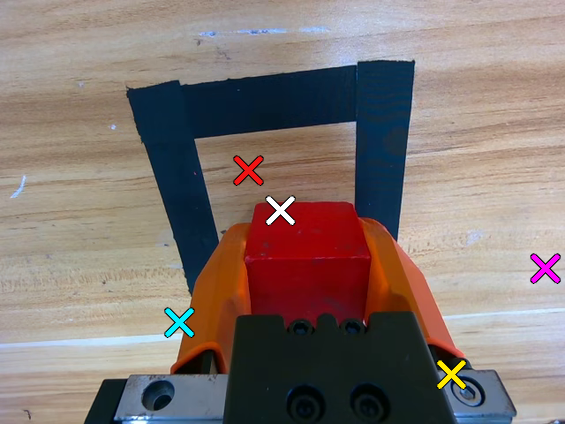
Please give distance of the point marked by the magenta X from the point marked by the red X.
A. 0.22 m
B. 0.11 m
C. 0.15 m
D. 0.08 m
C
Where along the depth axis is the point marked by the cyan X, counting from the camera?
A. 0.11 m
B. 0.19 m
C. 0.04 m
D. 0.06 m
B
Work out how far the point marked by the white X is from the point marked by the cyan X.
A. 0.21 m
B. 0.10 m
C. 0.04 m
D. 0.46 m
B
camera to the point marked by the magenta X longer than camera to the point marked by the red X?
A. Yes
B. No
A
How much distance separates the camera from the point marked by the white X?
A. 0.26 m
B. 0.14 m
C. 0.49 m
B
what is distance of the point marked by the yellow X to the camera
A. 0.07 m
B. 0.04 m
A
